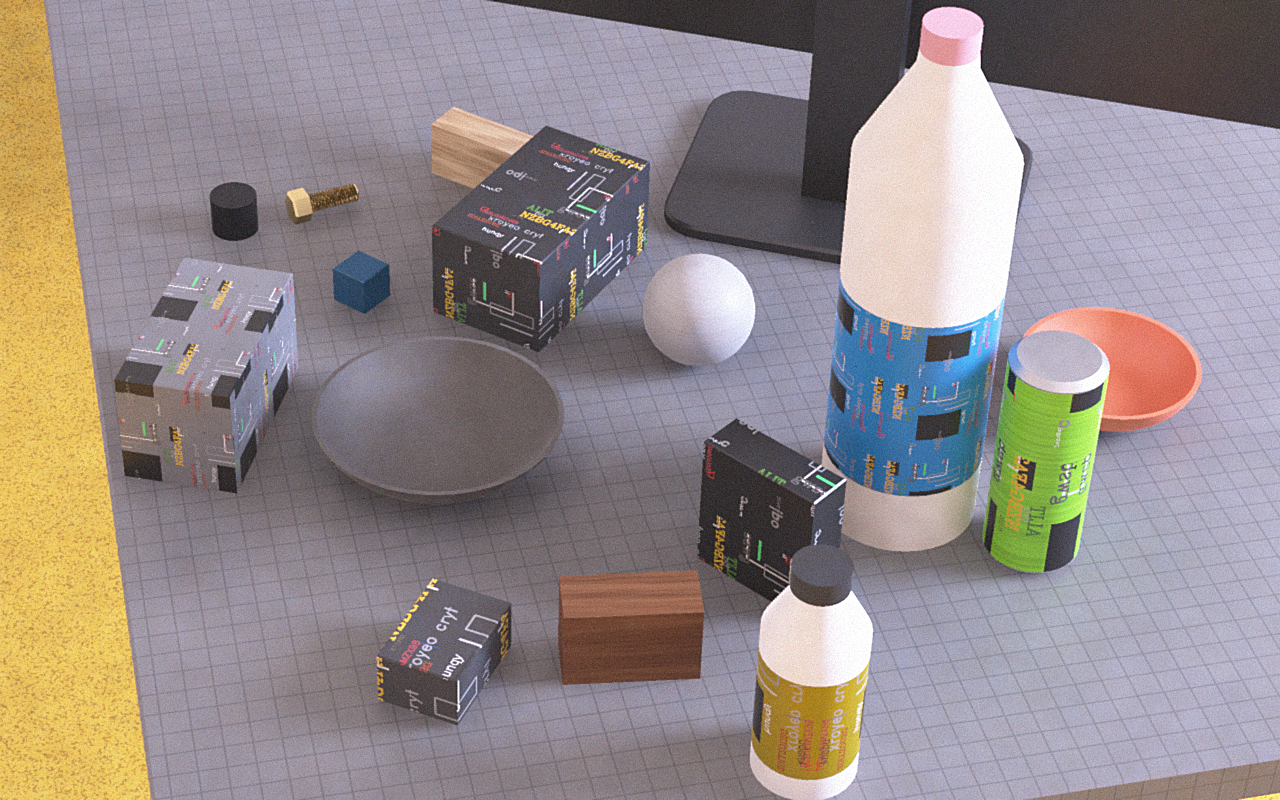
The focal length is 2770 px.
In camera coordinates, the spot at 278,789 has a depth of 4.5 ft.
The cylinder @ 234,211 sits 5.7 ft from the camera.
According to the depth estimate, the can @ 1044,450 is 4.8 ft from the camera.
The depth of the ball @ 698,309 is 5.3 ft.
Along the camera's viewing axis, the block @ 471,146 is 5.8 ft out.
